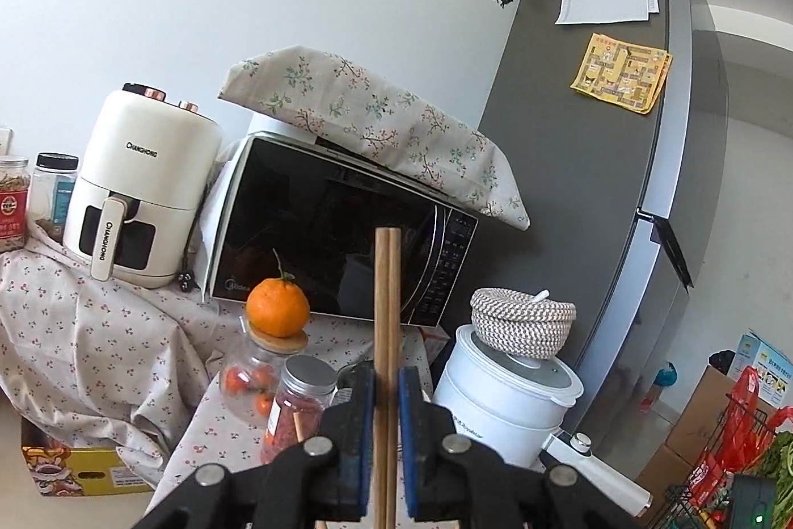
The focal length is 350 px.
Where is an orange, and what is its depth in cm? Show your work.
Position in the image: (275, 305)
Edges: (257, 285), (309, 317)
Apparent size = sqrt((309 - 257)^2 + (317 - 285)^2) = 61 px
Physical size: about 7.7 cm
Distance from the camera = focal length * physical size / apparent size = 350 * 7.7 / 61 = 44.2 cm
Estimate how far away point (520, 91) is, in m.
0.810
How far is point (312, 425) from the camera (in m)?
0.348
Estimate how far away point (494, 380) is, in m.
0.449
